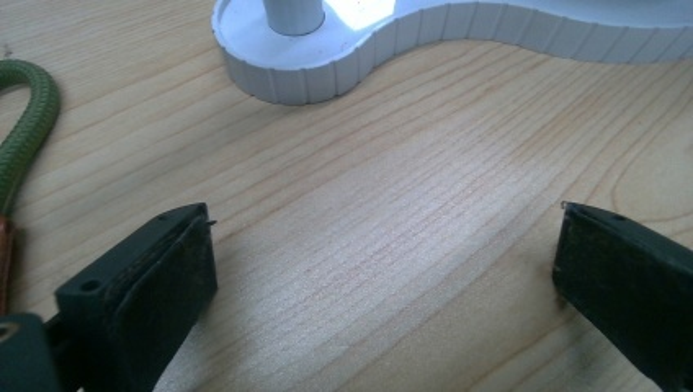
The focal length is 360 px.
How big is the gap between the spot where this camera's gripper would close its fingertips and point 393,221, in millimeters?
12

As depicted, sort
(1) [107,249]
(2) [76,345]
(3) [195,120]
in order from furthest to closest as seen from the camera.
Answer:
(3) [195,120], (1) [107,249], (2) [76,345]

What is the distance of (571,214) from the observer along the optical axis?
0.256 feet

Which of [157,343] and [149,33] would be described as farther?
[149,33]

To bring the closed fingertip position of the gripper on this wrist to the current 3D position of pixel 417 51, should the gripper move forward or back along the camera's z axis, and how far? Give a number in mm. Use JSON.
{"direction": "forward", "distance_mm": 20}

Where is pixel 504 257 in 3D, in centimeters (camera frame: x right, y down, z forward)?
(4.4, 1.7, 9.8)

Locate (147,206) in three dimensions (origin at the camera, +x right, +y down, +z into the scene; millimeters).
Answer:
(-59, 3, 105)

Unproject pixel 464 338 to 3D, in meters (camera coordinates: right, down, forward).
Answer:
(0.030, 0.036, 0.089)

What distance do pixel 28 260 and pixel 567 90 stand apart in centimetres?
17.8

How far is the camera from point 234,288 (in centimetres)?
9.4

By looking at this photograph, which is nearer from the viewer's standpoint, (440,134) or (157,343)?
(157,343)

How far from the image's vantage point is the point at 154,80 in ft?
0.417

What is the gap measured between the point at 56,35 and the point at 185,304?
13.5 centimetres

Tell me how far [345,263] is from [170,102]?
0.084 meters

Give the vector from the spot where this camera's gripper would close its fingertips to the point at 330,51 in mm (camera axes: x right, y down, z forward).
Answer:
(-15, -54, 1)

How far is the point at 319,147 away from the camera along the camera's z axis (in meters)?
0.114

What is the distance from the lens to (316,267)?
9.6 cm

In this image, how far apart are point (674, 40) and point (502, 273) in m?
0.109

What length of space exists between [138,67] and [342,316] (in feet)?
0.381

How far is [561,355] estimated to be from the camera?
0.086m

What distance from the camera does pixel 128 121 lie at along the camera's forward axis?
11.9cm

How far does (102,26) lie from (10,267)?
0.098 meters

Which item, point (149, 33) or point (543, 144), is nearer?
point (543, 144)

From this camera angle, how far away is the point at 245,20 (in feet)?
0.399

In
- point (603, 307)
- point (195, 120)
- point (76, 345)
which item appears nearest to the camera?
point (76, 345)

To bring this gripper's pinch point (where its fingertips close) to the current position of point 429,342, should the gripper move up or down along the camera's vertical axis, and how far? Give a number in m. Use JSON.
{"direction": "down", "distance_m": 0.029}

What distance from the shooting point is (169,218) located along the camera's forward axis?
0.240 ft
